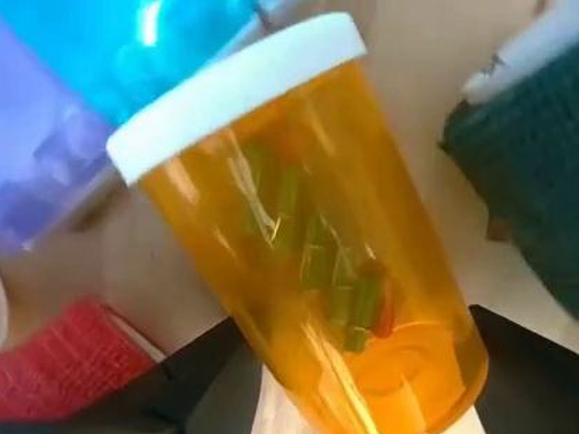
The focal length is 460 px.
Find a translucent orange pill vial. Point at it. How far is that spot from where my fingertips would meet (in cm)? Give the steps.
Where the fingertips would meet: pixel (372, 330), depth ≈ 10.9 cm
Translucent orange pill vial: pixel (309, 254), depth ≈ 7.7 cm
Forward = object depth - fingertip depth = 7.7 - 10.9 = -3.2 cm
Right of the fingertips ≈ -1.4 cm
Down from the fingertips ≈ -1.8 cm
Total distance = sqrt(forward^2 + right^2 + down^2) = sqrt((-3.2)^2 + (-1.4)^2 + (-1.8)^2) = 3.9 cm
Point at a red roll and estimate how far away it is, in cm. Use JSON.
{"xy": [48, 369], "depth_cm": 9.1}
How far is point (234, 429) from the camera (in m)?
0.081
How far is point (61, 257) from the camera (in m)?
0.108
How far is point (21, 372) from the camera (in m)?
0.091
